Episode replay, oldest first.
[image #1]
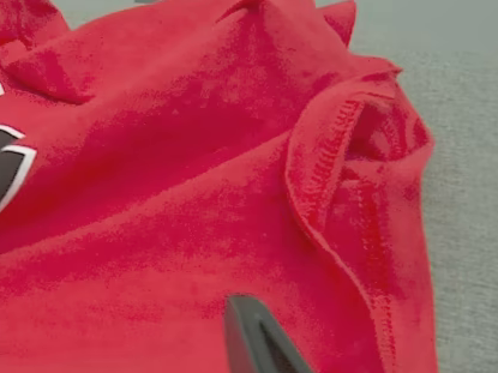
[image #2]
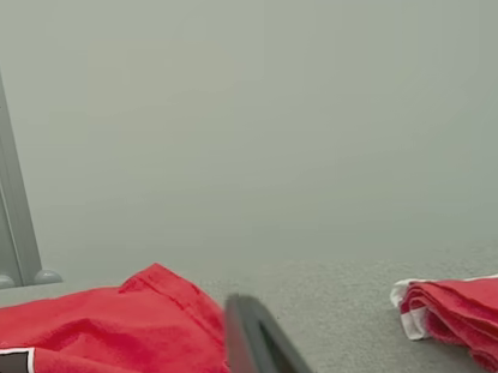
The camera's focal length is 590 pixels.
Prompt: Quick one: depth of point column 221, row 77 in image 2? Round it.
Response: About 0.73m from the camera.

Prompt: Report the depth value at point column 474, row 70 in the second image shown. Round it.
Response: Close to 0.77m.

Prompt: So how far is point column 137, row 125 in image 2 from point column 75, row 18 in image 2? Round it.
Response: Somewhere around 0.14m.

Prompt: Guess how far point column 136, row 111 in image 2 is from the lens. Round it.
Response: Maybe 0.73m.

